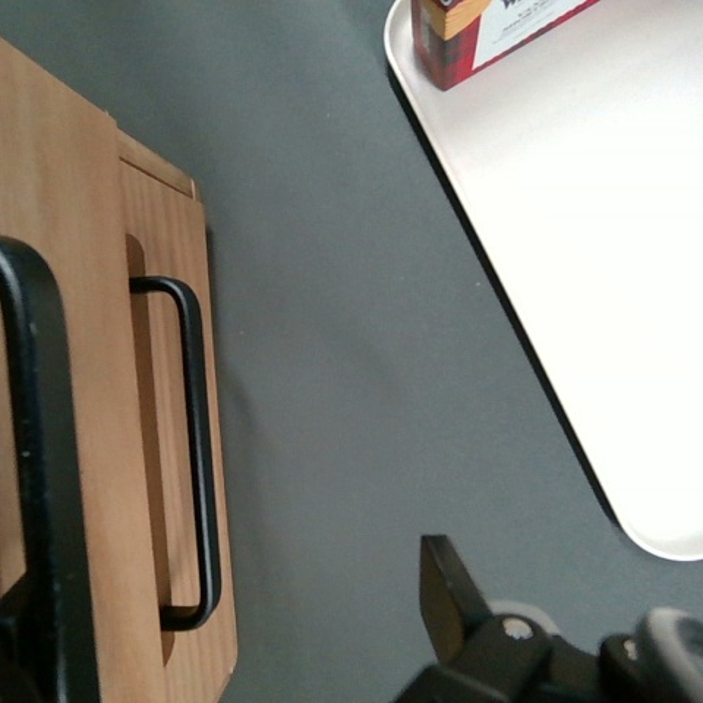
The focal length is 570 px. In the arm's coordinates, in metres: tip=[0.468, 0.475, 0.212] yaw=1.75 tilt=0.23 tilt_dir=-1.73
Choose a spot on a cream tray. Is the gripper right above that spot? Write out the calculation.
Cream tray: at (568, 248)
Spot straight below the gripper: (346, 413)
Error right in the image: about 0.136 m
Error up in the image: about 0.103 m
Image right, in the arm's axes = (cos(yaw), sin(yaw)) = (cos(1.75), sin(1.75)) = (-0.178, 0.984)
Image up, in the arm's axes = (-sin(yaw), cos(yaw)) = (-0.984, -0.178)
Move = error right * image right + error up * image up = 0.136 * (-0.178, 0.984) + 0.103 * (-0.984, -0.178) = (-0.126, 0.115) m
New position = tip + move = (0.468, 0.475) + (-0.126, 0.115) = (0.342, 0.590) m
Length of the move = sqrt((-0.126)^2 + 0.115^2) = 0.171 m
Lined up (within 0.02 m)? 0.171 >= 0.02, so no
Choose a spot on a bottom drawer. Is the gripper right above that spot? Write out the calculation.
Bottom drawer: at (167, 438)
Spot straight below the gripper: (346, 413)
Error right in the image: about -0.082 m
Error up in the image: about 0.002 m
Image right, in the arm's axes = (cos(yaw), sin(yaw)) = (cos(1.75), sin(1.75)) = (-0.178, 0.984)
Image up, in the arm's axes = (-sin(yaw), cos(yaw)) = (-0.984, -0.178)
Move = error right * image right + error up * image up = -0.082 * (-0.178, 0.984) + 0.002 * (-0.984, -0.178) = (0.013, -0.081) m
New position = tip + move = (0.468, 0.475) + (0.013, -0.081) = (0.481, 0.394) m
Length of the move = sqrt(0.013^2 + (-0.081)^2) = 0.082 m
Lined up (within 0.02 m)? 0.082 >= 0.02, so no
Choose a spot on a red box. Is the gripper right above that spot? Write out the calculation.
Red box: at (491, 22)
Spot straight below the gripper: (346, 413)
Error right in the image: about 0.083 m
Error up in the image: about 0.214 m
Image right, in the arm's axes = (cos(yaw), sin(yaw)) = (cos(1.75), sin(1.75)) = (-0.178, 0.984)
Image up, in the arm's axes = (-sin(yaw), cos(yaw)) = (-0.984, -0.178)
Move = error right * image right + error up * image up = 0.083 * (-0.178, 0.984) + 0.214 * (-0.984, -0.178) = (-0.225, 0.044) m
New position = tip + move = (0.468, 0.475) + (-0.225, 0.044) = (0.243, 0.519) m
Length of the move = sqrt((-0.225)^2 + 0.044^2) = 0.229 m
Lined up (within 0.02 m)? 0.229 >= 0.02, so no
